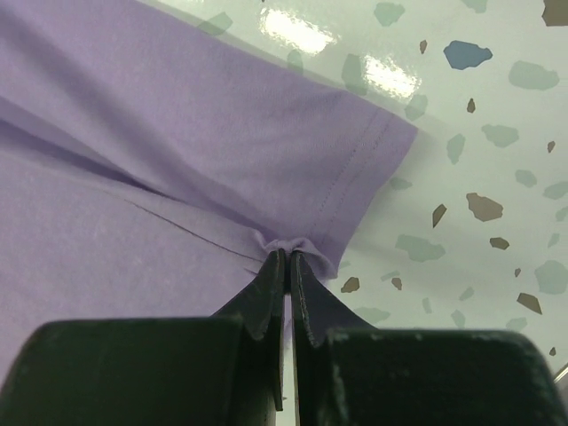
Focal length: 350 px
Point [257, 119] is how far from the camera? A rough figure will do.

166 millimeters.

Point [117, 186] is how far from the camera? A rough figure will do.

191 millimeters.

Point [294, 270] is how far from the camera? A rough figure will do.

120 millimeters.

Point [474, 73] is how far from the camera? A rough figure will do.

152 millimeters.

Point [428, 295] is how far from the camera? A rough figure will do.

196 millimeters.

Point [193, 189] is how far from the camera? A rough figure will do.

184 millimeters.

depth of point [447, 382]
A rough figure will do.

30 millimeters.

